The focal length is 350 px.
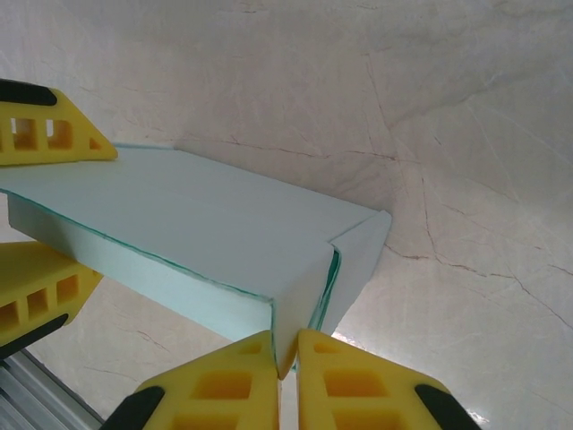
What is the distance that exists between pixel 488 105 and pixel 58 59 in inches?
12.44

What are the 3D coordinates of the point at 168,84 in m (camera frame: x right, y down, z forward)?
(-0.079, -0.091, 0.243)

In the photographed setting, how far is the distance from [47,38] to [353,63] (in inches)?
10.32

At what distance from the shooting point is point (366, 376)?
0.070m

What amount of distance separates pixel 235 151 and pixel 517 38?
0.158 m

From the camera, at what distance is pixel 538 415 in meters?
0.168

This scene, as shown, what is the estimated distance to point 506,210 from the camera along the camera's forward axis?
168mm

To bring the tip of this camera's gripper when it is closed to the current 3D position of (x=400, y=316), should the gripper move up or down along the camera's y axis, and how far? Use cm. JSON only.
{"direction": "down", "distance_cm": 2.0}

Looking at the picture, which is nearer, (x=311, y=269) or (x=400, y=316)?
(x=311, y=269)

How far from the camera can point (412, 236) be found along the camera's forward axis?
0.186 metres

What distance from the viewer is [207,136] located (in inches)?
9.18

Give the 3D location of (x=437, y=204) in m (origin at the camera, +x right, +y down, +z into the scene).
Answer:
(0.080, -0.006, 0.180)

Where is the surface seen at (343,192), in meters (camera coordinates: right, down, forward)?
(0.035, -0.014, 0.200)

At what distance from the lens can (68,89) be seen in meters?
0.284

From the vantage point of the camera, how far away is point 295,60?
206mm

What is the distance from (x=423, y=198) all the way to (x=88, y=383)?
0.305m

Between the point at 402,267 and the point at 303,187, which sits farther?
the point at 303,187

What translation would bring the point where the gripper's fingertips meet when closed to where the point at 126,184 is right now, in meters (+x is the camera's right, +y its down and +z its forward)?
(-0.058, -0.046, 0.035)

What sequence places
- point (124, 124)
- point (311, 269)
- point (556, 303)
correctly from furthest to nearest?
point (124, 124) → point (556, 303) → point (311, 269)

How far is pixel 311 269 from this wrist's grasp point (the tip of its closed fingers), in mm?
22

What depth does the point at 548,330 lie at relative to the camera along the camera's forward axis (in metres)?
0.165

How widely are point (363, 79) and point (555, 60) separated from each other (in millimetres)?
86

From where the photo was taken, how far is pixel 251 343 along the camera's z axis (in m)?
0.082

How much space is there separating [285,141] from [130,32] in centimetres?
15.0

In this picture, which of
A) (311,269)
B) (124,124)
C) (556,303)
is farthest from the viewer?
(124,124)

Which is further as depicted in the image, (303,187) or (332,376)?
(303,187)

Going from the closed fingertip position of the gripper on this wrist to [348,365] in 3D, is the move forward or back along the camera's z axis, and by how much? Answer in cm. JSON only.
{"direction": "back", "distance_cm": 2.2}
